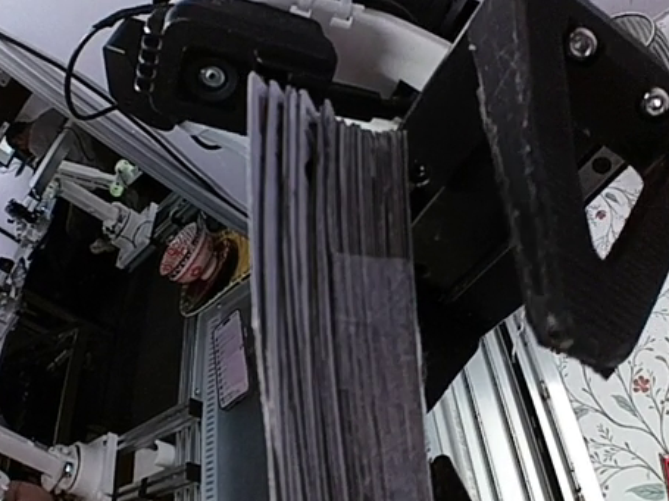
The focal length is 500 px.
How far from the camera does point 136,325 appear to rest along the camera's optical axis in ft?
10.770

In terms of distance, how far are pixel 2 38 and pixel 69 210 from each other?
121.69 inches

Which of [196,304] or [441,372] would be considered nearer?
[441,372]

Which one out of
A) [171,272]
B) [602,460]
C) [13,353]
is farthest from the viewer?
[13,353]

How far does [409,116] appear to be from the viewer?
12.6cm

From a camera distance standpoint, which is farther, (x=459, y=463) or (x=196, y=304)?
(x=196, y=304)

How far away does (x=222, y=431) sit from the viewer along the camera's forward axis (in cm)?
72.0

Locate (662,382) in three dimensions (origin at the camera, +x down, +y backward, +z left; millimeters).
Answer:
(115, -346, -270)

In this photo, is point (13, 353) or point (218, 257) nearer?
point (218, 257)

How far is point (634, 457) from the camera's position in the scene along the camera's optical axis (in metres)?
0.334

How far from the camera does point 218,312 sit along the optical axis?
34.37 inches

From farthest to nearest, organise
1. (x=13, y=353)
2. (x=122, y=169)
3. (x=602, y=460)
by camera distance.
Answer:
(x=13, y=353)
(x=122, y=169)
(x=602, y=460)

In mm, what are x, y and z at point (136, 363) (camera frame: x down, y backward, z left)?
(734, -3025, 1285)

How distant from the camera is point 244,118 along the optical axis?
0.454 ft

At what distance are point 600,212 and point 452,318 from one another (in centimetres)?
37.7

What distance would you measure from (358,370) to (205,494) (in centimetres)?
73.7

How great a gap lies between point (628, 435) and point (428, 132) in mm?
361

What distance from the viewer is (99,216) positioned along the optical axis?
48.91 inches

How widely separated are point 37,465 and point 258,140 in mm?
1030

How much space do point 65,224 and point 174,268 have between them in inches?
119.66

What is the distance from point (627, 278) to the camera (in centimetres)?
6.5

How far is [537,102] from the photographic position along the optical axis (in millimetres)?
73

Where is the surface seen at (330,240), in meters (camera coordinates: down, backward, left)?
(-0.001, -0.066, 0.001)
